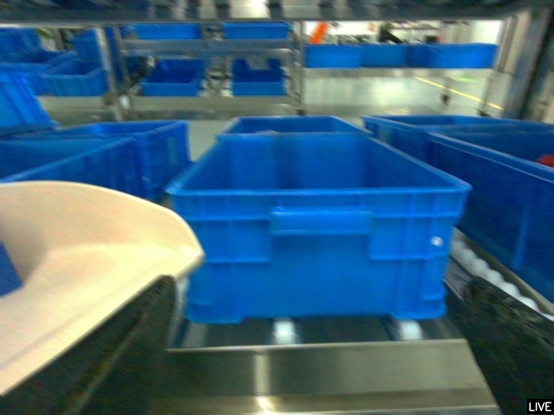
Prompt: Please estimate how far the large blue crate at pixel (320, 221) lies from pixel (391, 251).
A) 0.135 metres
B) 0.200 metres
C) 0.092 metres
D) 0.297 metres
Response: C

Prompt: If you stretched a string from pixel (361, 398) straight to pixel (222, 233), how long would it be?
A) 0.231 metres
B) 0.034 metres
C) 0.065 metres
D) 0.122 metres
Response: A

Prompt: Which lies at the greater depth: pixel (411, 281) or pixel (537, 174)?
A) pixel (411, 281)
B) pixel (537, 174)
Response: B

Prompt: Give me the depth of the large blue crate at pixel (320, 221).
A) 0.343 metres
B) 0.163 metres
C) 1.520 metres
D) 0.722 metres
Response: A

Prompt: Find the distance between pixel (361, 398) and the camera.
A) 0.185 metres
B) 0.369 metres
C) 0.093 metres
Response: B

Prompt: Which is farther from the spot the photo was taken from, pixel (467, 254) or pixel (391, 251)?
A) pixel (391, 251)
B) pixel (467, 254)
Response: B

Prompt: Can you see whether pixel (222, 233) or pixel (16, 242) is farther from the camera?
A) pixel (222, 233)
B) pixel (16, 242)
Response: A

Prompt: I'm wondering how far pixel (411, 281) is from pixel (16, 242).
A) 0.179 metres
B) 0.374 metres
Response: B

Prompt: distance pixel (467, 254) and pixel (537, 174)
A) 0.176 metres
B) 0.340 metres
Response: A

